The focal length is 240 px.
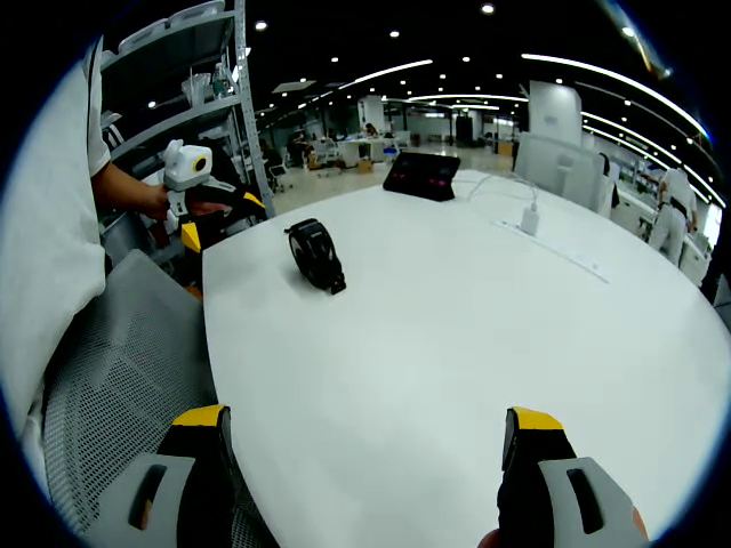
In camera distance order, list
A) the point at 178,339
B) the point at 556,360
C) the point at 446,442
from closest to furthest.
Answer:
the point at 446,442
the point at 556,360
the point at 178,339

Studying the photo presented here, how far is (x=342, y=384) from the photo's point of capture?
8.13 inches

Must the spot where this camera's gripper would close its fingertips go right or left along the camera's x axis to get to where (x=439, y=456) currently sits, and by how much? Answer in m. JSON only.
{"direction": "right", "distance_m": 0.050}

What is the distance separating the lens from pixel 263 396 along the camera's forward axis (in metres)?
0.199

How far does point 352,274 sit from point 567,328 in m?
0.295

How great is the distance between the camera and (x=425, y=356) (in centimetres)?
22.0

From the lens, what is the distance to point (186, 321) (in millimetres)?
301

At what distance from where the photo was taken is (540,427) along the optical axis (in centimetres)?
7.1

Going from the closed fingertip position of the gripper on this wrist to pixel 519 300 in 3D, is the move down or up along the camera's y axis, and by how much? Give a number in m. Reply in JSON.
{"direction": "up", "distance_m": 0.048}

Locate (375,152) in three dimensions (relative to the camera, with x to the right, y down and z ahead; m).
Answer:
(0.140, -2.624, 4.100)

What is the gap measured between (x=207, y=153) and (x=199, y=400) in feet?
1.120

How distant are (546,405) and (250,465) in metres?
0.262

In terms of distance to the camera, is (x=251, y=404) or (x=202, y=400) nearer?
(x=251, y=404)

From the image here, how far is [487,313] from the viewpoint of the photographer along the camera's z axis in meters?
0.251

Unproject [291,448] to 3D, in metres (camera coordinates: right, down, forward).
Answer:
(-0.062, 0.130, 0.161)

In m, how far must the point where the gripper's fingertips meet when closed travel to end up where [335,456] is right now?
0.080

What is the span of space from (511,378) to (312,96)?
6.630m

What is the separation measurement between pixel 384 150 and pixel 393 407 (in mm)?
4827

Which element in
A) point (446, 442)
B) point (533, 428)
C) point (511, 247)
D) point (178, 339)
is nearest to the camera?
point (533, 428)

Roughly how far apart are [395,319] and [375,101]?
20.338 feet

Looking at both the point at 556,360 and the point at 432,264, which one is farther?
the point at 432,264

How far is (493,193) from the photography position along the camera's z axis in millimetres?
571

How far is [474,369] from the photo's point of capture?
0.202 meters

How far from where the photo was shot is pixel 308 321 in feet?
0.897

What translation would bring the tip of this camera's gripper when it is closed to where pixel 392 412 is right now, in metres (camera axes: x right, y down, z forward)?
(0.016, 0.040, 0.056)

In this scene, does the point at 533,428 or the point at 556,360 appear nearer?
the point at 533,428

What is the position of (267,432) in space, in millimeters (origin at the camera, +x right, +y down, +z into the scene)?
(-87, 124, 171)
